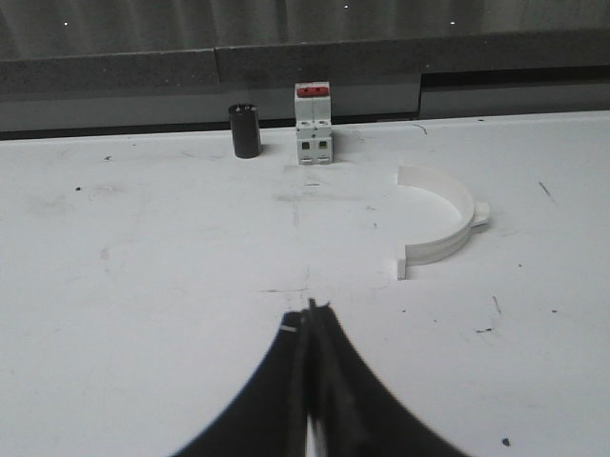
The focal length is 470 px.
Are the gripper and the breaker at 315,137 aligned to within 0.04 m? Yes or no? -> Yes
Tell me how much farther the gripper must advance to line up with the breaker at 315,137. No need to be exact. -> 0.37 m forward.
